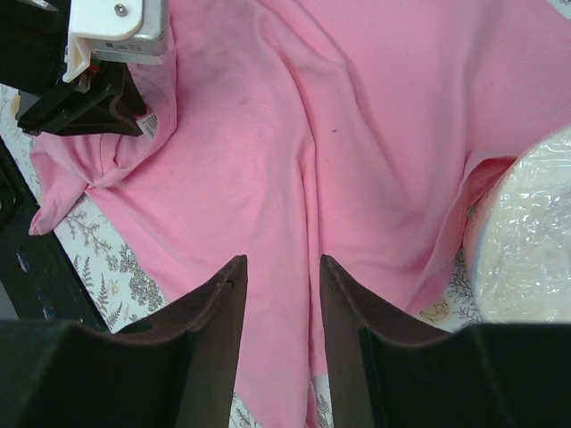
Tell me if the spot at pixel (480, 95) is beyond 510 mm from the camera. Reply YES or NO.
NO
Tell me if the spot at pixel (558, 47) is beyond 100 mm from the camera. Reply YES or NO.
YES
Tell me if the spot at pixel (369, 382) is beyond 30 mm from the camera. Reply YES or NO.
YES
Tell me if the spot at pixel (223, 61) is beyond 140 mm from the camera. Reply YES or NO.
YES
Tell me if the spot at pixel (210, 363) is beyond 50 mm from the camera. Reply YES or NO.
YES
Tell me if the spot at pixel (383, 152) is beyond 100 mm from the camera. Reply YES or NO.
YES
